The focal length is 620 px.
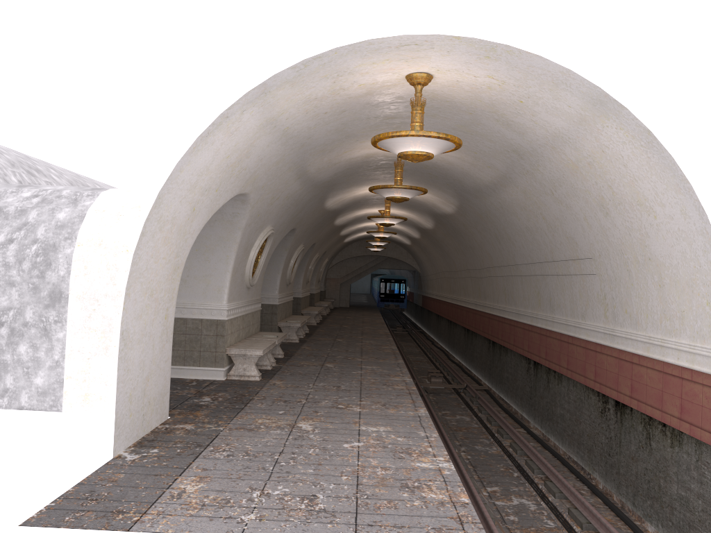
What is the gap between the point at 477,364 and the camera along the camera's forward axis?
60.1ft

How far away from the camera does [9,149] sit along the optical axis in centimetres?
1096

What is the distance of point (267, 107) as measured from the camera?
20.9 ft

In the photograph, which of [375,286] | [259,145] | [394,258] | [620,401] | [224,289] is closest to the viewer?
[259,145]

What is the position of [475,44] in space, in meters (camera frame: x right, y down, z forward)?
(1.12, -2.09, 5.78)

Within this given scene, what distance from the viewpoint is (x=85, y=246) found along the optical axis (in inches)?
292

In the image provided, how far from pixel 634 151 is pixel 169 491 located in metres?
5.29

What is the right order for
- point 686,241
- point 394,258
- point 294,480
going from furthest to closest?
1. point 394,258
2. point 686,241
3. point 294,480

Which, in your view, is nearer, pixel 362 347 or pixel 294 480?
pixel 294 480

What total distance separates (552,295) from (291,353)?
5841 millimetres

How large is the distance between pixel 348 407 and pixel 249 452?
247cm

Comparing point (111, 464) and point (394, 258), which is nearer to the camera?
point (111, 464)

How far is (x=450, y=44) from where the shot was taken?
5.85 meters

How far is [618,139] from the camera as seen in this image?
6.19 metres

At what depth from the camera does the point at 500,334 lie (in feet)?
49.1

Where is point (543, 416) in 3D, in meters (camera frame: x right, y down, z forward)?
(3.53, 2.81, 11.58)

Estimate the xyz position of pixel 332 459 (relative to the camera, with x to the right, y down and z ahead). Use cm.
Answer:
(-22, 184, 587)

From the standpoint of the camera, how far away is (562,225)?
9329mm

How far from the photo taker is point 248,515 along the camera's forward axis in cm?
442

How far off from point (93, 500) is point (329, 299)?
29.7m

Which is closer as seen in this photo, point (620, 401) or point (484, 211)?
point (620, 401)

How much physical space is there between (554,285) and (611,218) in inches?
130

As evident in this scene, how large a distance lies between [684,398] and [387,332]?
1405 cm
